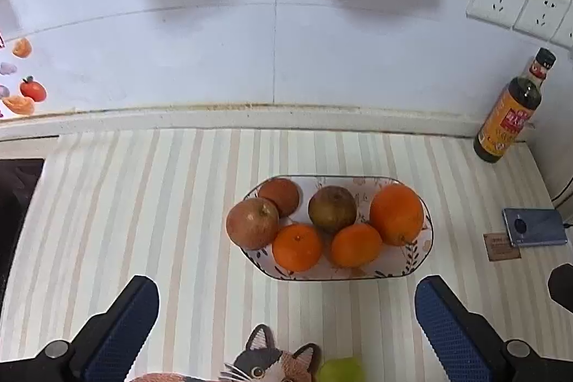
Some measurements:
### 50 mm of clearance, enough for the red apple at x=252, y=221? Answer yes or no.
No.

